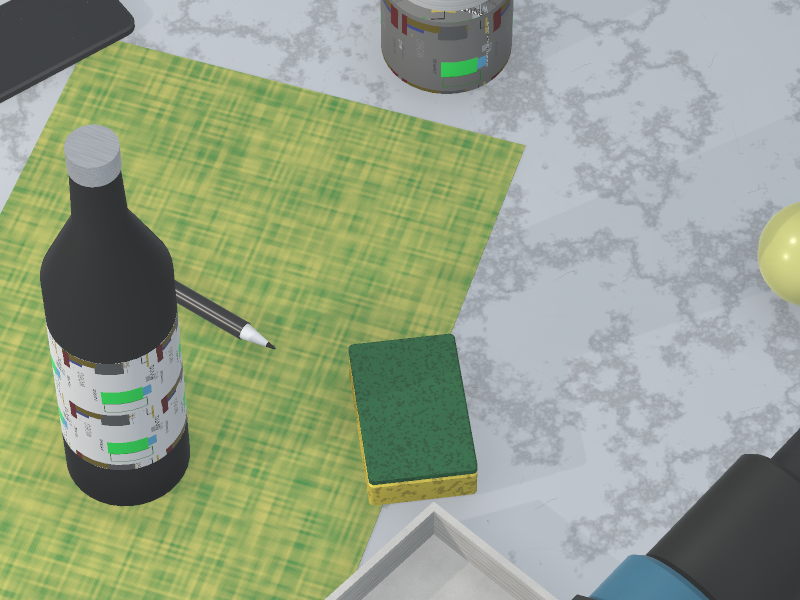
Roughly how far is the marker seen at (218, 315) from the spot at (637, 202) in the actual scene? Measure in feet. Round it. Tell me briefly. About 1 ft, straight-line.
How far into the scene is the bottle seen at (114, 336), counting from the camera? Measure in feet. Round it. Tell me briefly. The camera is 6 ft from the bottle seen at (114, 336).
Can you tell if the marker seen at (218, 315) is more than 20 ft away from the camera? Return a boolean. False
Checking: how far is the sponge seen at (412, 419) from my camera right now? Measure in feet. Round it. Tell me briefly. About 7 ft from the camera.
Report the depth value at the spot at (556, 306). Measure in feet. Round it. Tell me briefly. Looks like 7 ft.
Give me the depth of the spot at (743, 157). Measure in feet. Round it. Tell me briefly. 7 ft from the camera.
